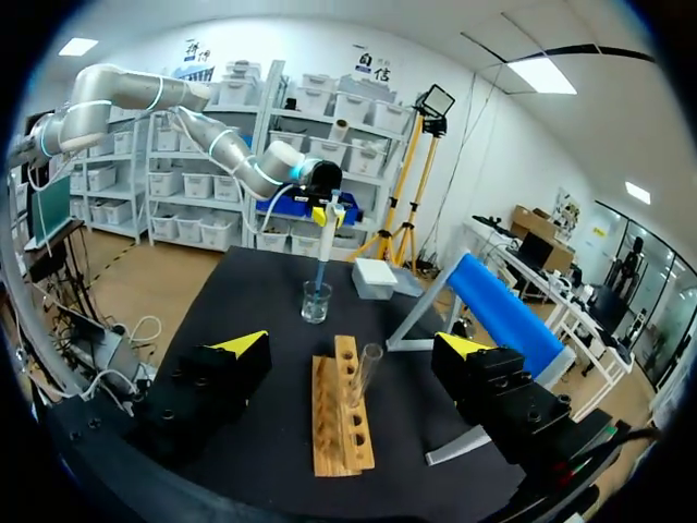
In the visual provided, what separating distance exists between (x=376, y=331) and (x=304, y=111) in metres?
1.756

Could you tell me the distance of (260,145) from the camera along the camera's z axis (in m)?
1.572

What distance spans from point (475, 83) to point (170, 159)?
3638mm

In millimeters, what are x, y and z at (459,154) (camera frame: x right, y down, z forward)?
(1221, -1162, 2267)

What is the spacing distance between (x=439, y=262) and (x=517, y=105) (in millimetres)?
2562

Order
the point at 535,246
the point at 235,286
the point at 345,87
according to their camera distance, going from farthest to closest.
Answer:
1. the point at 345,87
2. the point at 535,246
3. the point at 235,286

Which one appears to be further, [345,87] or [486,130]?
[486,130]

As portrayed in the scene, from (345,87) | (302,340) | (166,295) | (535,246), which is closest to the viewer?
(302,340)

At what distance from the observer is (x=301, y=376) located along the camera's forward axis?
1.252ft

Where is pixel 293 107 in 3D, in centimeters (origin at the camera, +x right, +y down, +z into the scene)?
(-52.1, -129.0, 166.3)

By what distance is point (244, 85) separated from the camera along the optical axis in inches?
53.18

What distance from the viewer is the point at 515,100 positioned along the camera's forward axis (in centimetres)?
197.5

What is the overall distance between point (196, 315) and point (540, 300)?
4.177 m

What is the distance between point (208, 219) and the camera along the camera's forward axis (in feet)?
6.165

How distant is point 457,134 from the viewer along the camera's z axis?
7.154ft

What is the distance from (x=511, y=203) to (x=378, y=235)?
2237 millimetres

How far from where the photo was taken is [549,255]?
1463 mm

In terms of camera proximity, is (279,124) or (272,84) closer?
(272,84)

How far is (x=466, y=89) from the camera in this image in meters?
1.922

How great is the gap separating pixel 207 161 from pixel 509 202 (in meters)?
3.799

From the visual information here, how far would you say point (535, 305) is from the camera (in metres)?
2.574

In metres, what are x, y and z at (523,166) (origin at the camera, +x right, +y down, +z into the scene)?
(2.414, -1.260, 2.417)

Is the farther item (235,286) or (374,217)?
(374,217)
